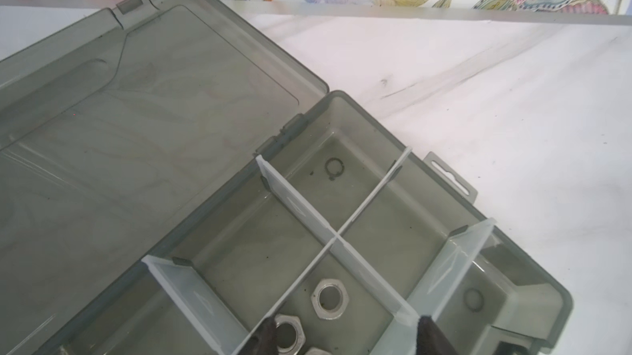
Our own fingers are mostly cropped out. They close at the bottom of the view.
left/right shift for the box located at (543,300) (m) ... 0.126 right
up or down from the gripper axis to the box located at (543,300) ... down
